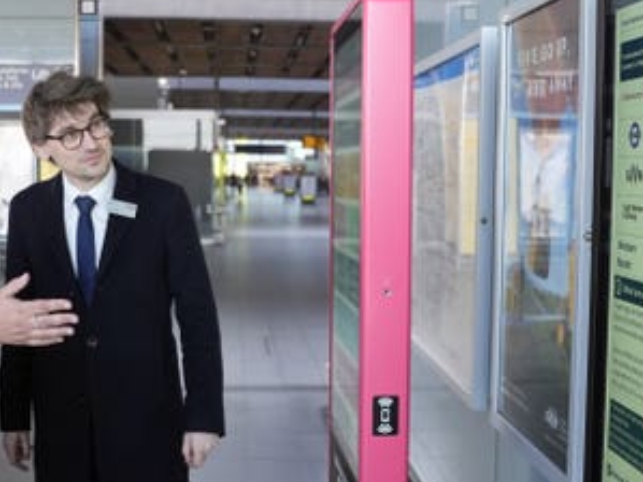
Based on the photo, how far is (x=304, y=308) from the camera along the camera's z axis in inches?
482

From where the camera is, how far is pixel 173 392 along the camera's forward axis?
9.11 ft

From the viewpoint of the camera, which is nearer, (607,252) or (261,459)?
(607,252)

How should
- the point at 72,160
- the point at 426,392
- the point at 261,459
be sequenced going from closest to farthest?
1. the point at 72,160
2. the point at 426,392
3. the point at 261,459

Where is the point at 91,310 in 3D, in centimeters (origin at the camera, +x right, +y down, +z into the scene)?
(-59, 18, 263)

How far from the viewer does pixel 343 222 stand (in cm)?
242

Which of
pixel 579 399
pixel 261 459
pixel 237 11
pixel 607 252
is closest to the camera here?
pixel 607 252

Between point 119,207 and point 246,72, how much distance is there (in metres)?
23.2

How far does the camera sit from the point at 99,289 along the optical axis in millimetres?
2625

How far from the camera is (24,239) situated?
2715 millimetres

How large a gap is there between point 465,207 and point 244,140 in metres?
63.8

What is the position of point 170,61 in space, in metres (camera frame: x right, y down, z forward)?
(-3.31, -3.94, 22.65)

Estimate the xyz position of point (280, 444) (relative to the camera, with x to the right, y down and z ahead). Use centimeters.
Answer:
(-25, 121, 619)

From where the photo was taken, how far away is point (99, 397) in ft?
8.62

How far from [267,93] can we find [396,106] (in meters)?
31.4

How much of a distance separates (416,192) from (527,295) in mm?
1143

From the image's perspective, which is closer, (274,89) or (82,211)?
(82,211)

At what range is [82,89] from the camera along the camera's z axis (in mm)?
2537

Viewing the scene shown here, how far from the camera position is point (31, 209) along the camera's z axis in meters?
2.72

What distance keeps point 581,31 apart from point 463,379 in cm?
121

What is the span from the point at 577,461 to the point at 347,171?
0.77 m

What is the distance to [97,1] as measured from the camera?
11149mm

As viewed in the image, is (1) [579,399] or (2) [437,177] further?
(2) [437,177]
